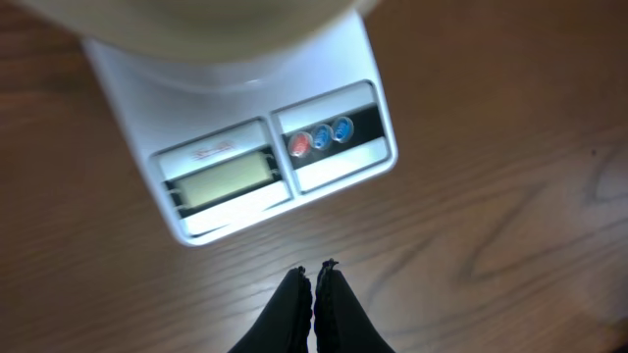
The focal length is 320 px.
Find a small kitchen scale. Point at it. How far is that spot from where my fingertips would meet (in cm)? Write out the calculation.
Where the fingertips would meet: at (313, 289), depth ~ 9.5 cm
Small kitchen scale: at (247, 150), depth ~ 18.9 cm
Ahead = object depth - fingertip depth = 18.9 - 9.5 = 9.4 cm
Right of the fingertips ~ -4.0 cm
Down from the fingertips ~ -4.9 cm
Total distance = sqrt(ahead**2 + right**2 + down**2) = sqrt(9.4**2 + (-4.0)**2 + (-4.9)**2) = 11.3 cm
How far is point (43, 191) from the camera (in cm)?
18.5
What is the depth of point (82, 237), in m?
0.192
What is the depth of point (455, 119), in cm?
24.2
